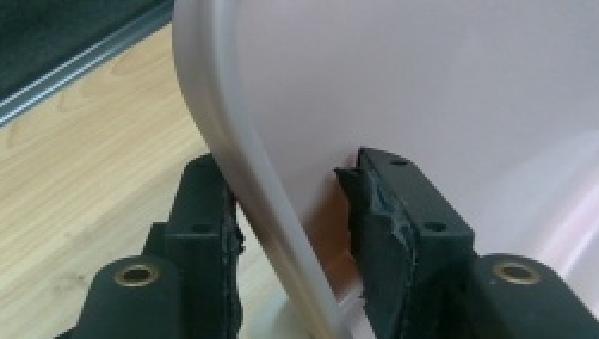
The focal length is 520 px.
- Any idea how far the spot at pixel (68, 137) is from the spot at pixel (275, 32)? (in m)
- 0.273 metres
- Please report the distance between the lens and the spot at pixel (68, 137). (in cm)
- 34.3 centimetres
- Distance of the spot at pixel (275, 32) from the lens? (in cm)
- 11.7 centimetres
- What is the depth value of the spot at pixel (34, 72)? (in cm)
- 124.2 centimetres
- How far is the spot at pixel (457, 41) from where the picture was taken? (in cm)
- 16.8 centimetres
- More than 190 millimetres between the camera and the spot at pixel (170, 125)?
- yes
